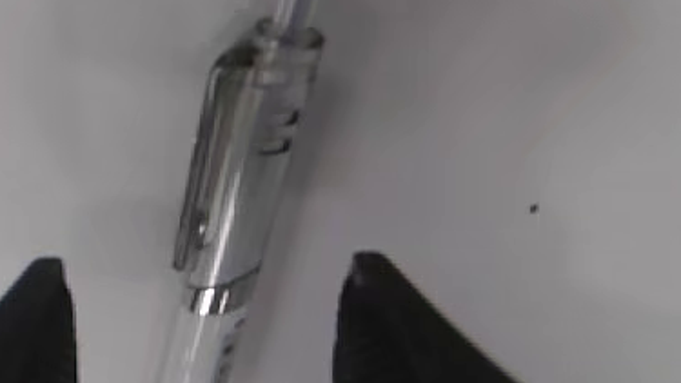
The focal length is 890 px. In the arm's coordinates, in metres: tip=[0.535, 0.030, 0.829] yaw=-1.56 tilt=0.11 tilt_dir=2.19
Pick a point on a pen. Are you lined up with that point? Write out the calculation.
Pen: pixel (260, 84)
Spot straight below the gripper: (212, 186)
Error right in the picture ≈ 0.007 m
Error up in the picture ≈ 0.018 m
Picture right, in the arm's axes = (cos(yaw), sin(yaw)) = (cos(-1.56), sin(-1.56)) = (0.011, -1.000)
Picture up, in the arm's axes = (-sin(yaw), cos(yaw)) = (1.000, 0.011)
Move = error right × picture right + error up × picture up = 0.007 × (0.011, -1.000) + 0.018 × (1.000, 0.011) = (0.018, -0.007) m
Target = tip + move = (0.535, 0.030) + (0.018, -0.007) = (0.553, 0.023) m
Length of the move = √(0.018² + (-0.007)²) = 0.019 m
Lined up (within 0.02 m)? 0.019 < 0.02, so yes
